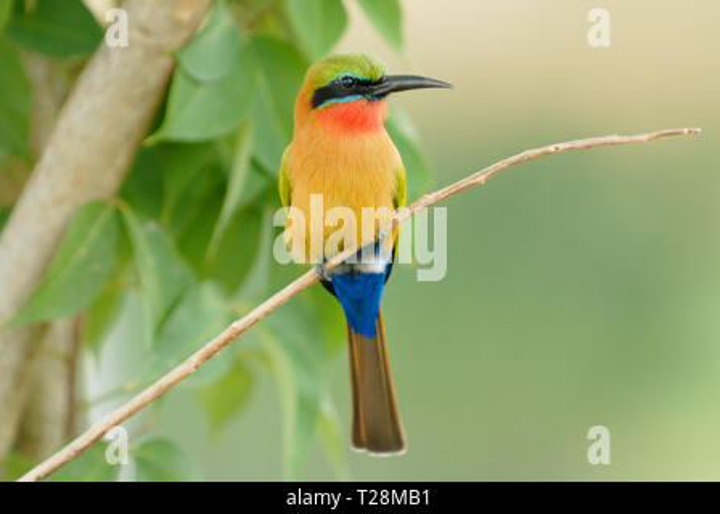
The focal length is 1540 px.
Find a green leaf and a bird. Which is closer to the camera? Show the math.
Green leaf: at (294, 379), depth ≈ 81.2 cm
Bird: at (352, 185), depth ≈ 67.7 cm
Depths: 67.7 < 81.2
Answer: bird
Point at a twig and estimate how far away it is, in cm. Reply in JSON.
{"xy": [304, 283], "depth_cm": 60.5}
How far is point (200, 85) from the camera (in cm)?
75.7
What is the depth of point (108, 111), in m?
0.812
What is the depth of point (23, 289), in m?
0.826
